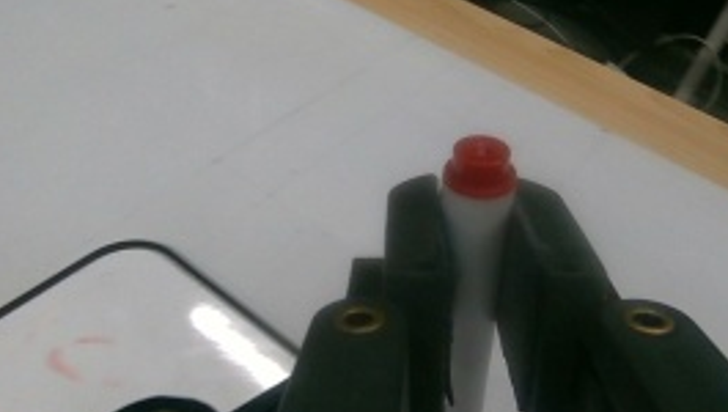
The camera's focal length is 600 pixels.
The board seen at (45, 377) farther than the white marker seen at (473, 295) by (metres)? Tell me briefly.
It's 0.083 m deeper.

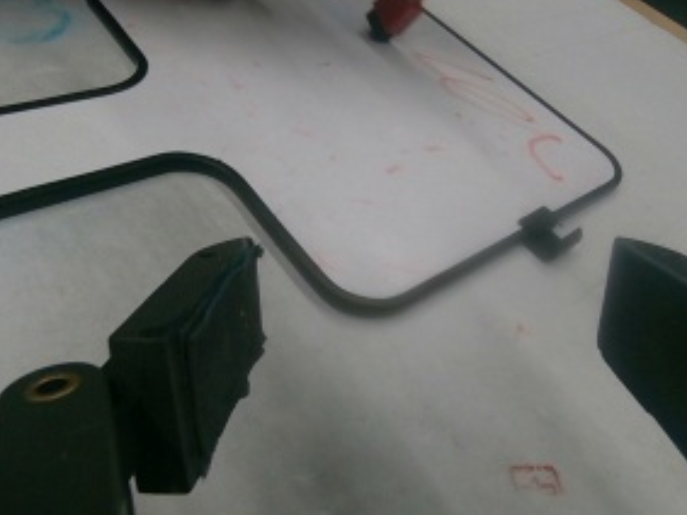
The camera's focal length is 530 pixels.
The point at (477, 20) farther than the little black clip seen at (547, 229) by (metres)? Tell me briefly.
It's 0.118 m deeper.

